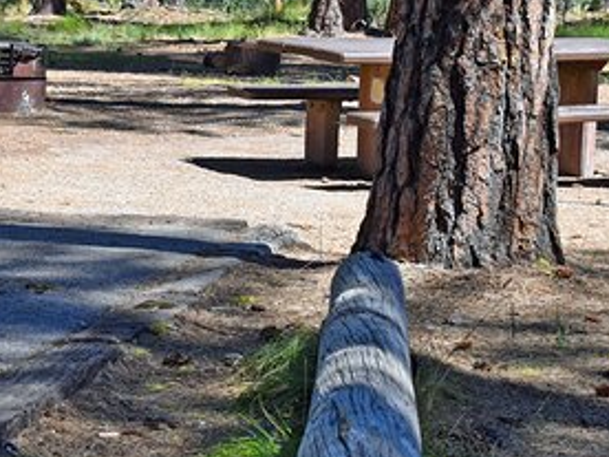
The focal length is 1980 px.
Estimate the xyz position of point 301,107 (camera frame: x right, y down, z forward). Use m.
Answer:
(-0.03, -0.99, 16.13)

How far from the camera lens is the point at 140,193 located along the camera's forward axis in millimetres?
10269

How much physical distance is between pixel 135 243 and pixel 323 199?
6.96ft

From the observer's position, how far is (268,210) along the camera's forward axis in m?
9.68

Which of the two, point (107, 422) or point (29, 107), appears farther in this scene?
point (29, 107)

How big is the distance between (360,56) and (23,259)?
3.16m

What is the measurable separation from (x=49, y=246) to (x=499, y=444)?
3144 mm

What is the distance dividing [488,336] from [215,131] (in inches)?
283

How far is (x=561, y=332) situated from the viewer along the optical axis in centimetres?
675

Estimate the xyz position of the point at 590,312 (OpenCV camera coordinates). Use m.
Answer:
(1.02, 0.30, 7.12)

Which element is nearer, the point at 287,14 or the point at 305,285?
the point at 305,285

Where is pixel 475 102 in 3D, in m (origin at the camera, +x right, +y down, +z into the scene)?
(0.62, -0.46, 7.24)

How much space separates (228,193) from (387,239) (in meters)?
2.91

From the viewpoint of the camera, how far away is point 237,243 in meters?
8.27

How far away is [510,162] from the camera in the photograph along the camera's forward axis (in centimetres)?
738

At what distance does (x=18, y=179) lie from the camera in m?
10.6

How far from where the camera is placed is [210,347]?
254 inches

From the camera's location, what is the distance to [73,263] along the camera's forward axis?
7760 millimetres

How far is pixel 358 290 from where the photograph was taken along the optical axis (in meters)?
5.37

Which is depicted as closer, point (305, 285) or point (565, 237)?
point (305, 285)

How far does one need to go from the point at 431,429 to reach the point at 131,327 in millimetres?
1477

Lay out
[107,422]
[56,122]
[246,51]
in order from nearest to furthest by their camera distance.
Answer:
[107,422], [56,122], [246,51]

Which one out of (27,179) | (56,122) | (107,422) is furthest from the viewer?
(56,122)
